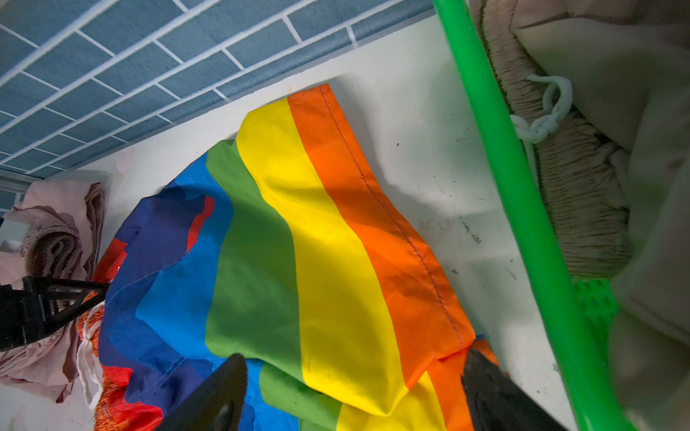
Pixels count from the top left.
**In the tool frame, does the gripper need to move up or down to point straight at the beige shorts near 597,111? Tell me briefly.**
Move the gripper up.

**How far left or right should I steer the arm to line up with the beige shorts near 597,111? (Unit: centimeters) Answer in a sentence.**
The left/right gap between the gripper fingers and the beige shorts near 597,111 measures 16.6 cm to the right.

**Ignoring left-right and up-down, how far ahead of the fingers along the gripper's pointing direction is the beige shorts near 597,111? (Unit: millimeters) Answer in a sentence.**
In the pointing direction, the distance still to close between the jaws and the beige shorts near 597,111 is 110 mm.

